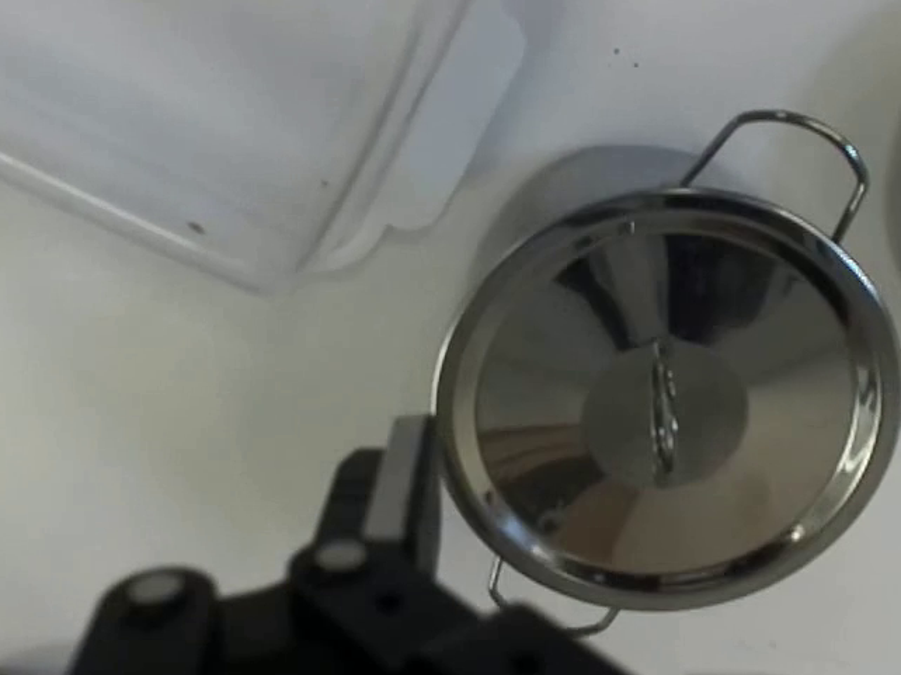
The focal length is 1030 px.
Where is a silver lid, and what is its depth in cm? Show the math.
Pixel: (762, 463)
Edge pixels: (635, 192), (705, 604)
Apparent span = √((705 - 635)² + (604 - 192)²) = 418 px
Real span ≈ 9.0 cm
Depth = focal length × real span / apparent span = 1030 × 9.0 / 418 = 22.2 cm
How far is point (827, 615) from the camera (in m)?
0.321
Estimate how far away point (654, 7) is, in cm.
25.9
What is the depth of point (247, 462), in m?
0.303
